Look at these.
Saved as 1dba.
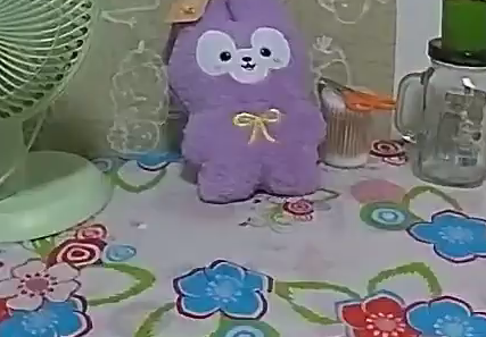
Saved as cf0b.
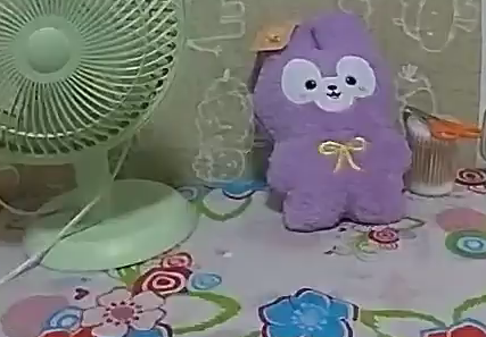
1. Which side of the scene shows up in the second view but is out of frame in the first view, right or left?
left
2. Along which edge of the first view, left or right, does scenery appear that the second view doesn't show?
right
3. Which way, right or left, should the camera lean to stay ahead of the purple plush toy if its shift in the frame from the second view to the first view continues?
left
